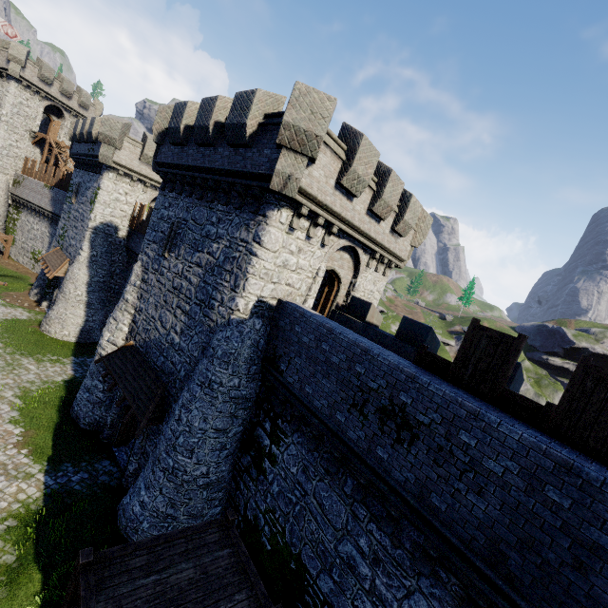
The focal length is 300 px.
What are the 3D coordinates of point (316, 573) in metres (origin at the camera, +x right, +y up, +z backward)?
(0.37, -7.68, -8.67)

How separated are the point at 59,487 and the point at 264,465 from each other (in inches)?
336

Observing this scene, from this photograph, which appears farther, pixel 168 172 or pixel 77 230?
pixel 77 230

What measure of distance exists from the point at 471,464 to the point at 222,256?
10.1 metres

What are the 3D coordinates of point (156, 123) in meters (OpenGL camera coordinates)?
(-7.56, 9.22, -15.56)

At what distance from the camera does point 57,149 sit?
121 ft

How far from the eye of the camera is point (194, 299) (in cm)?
1270

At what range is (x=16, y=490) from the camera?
11.7 meters

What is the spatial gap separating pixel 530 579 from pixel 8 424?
799 inches

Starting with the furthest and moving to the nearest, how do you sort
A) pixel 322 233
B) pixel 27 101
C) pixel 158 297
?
pixel 27 101
pixel 158 297
pixel 322 233

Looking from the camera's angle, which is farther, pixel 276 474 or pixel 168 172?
pixel 168 172

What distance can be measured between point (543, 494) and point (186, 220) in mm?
14800

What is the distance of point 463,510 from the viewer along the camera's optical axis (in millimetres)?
5949

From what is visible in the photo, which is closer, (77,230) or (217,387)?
(217,387)

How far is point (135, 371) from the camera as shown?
551 inches

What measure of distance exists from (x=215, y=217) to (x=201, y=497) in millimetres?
10775

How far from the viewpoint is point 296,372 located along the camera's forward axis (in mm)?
10234

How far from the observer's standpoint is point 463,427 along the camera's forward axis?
6.25 meters

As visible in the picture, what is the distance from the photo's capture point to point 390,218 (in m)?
14.8

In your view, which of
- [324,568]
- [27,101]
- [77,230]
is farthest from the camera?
[27,101]

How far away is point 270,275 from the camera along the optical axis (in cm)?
1116

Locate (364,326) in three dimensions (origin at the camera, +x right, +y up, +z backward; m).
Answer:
(2.68, -0.99, -13.50)

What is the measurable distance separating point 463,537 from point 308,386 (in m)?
5.19
